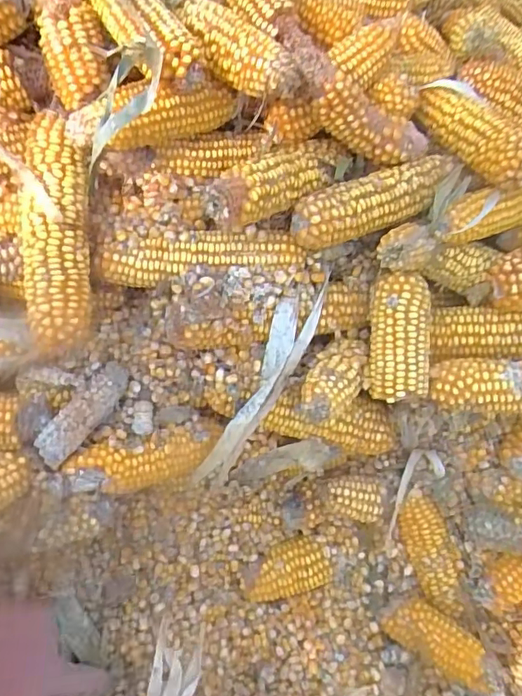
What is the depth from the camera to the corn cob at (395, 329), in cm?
46.4
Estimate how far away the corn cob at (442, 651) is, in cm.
47.3
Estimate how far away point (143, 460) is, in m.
0.46
